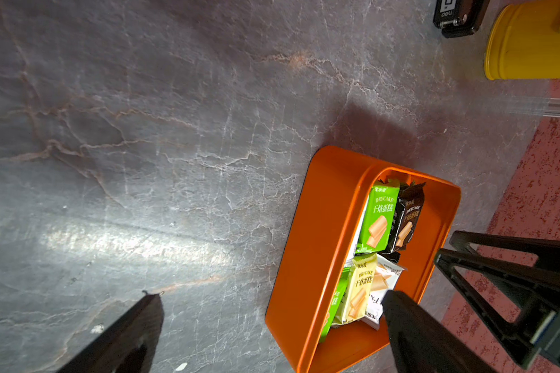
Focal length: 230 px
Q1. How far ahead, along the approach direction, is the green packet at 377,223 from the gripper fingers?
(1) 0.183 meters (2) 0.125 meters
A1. 2

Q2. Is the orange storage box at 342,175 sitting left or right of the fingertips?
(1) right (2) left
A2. 1

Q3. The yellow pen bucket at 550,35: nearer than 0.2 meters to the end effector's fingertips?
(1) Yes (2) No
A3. 2

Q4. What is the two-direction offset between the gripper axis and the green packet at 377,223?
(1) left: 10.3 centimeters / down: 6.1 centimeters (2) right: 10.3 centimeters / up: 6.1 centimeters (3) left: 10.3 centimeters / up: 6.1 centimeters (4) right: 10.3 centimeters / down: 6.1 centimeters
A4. 4

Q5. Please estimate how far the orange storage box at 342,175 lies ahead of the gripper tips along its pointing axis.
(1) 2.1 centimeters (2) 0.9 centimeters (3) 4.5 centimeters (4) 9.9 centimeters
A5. 4

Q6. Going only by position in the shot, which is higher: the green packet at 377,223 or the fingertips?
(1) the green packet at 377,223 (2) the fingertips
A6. 1

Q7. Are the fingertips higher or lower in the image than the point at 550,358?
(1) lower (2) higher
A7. 2

